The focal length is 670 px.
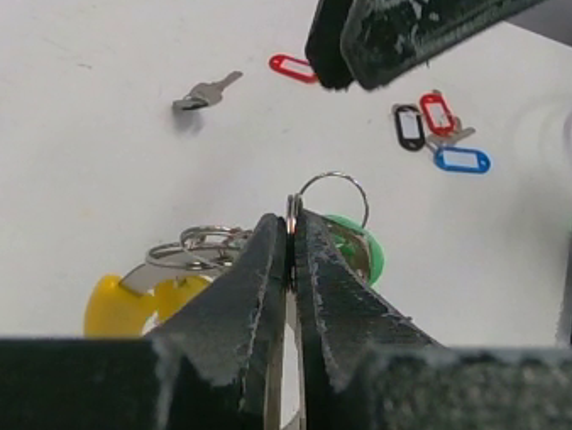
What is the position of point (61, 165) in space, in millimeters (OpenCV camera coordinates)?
(-162, -37, 480)

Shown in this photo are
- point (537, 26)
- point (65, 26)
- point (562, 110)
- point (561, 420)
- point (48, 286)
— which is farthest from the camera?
point (537, 26)

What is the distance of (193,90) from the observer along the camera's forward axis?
1.775ft

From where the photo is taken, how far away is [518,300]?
475 millimetres

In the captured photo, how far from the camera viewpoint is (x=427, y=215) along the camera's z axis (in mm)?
506

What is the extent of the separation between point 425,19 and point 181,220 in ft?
1.137

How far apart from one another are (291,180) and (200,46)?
0.164 metres

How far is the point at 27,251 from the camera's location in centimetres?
43.6

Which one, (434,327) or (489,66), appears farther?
(489,66)

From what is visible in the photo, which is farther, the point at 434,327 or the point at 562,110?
the point at 562,110

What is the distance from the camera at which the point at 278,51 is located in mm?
591

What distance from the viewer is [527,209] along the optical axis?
20.76 inches

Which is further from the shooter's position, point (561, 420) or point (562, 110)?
point (562, 110)

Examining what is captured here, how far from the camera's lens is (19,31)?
0.554 m

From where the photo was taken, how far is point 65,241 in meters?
0.444

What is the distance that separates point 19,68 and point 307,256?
0.485 metres

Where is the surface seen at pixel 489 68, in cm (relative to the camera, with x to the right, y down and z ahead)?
(19.7, -14.1, 62.7)

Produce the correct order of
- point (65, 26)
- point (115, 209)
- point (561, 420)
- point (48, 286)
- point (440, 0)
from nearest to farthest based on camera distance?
1. point (561, 420)
2. point (440, 0)
3. point (48, 286)
4. point (115, 209)
5. point (65, 26)

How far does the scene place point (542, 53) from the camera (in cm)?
65.7

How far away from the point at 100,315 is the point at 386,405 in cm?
39.9

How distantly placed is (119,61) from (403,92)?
249 mm

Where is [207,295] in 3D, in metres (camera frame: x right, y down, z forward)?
(-0.011, 0.011, 0.098)

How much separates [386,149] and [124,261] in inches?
8.97
